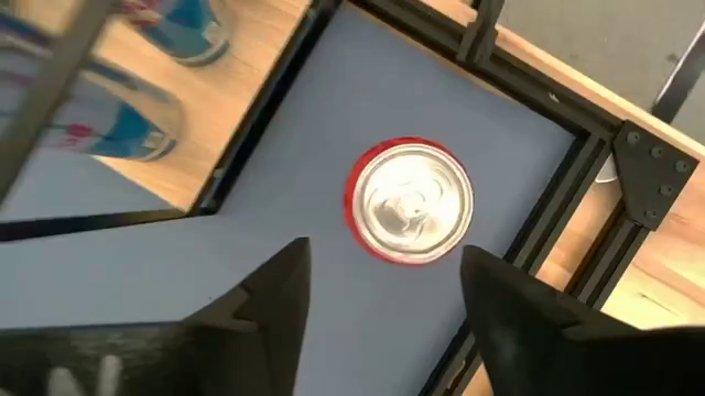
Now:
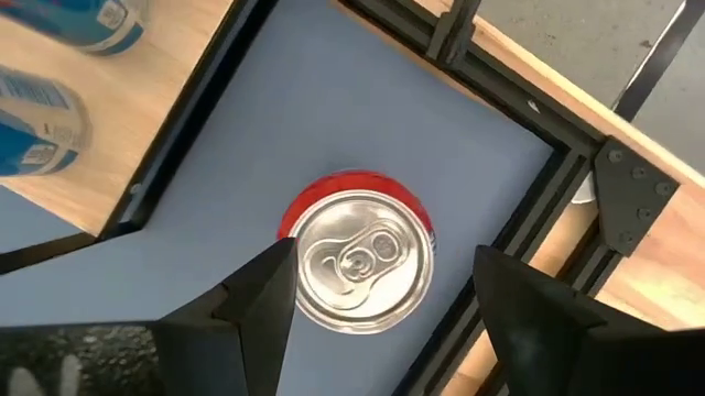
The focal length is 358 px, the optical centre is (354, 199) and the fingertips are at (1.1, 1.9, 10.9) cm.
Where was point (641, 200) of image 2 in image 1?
[662, 177]
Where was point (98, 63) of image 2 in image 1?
[196, 72]
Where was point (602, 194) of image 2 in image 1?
[623, 173]
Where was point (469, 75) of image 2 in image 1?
[494, 73]
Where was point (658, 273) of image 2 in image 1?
[689, 250]
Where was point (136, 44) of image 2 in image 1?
[223, 56]
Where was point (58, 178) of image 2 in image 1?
[160, 165]
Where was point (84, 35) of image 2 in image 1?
[189, 49]
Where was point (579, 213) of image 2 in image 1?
[605, 191]
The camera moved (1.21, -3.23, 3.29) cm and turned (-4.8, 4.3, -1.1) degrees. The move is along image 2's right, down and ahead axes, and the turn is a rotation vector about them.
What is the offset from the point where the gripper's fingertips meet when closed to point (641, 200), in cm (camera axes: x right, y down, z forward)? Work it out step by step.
Same point in image 1: (662, 177)
Lens distortion: small
With the camera's turn undone = (662, 177) rotated by (4.8, -4.3, 1.1) degrees = (621, 154)
Shift in y = 154 − 200 = -46 px
Pixels from centre = 154 − 199 = -45 px
Depth = (focal length × move down − pixels from centre × move ahead) / shift = (358 × (-3.23) − (-45) × 3.29) / (-46) = (-1156.34 − (-148.05)) / (-46) = -1008.29 / (-46) = 21.9 cm
Right of the camera ≈ 17.8 cm
Down from the camera ≈ 0.1 cm
Offset = (right, down, depth) − fingertips = (17.8, 0.1, 21.9) − (1.1, 1.9, 10.9) = (16.7, -1.8, 11.0) cm
Between the fingers? no
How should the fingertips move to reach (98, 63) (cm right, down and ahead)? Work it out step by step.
Same point in image 1: (196, 72)
Lens distortion: small
With the camera's turn undone = (196, 72) rotated by (4.8, -4.3, 1.1) degrees = (159, 28)
Shift in x = 159 − 98 = 61 px
Pixels from centre = 159 − 354 = -195 px
Depth = (focal length × move right − pixels from centre × move ahead) / shift = (358 × 1.21 − (-195) × 3.29) / 61 = (433.18 − (-641.55)) / 61 = 1074.73 / 61 = 17.6 cm
Right of the camera ≈ -12.8 cm
Down from the camera ≈ -6.9 cm
Offset = (right, down, depth) − fingertips = (-12.8, -6.9, 17.6) − (1.1, 1.9, 10.9) = (-13.9, -8.8, 6.7) cm
Between the fingers? no
